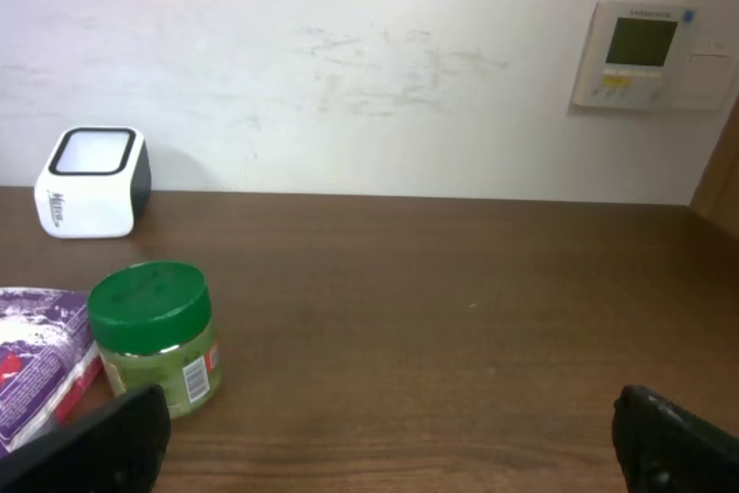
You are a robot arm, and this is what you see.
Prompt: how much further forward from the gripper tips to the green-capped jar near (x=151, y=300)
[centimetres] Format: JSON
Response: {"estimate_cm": 15.0}

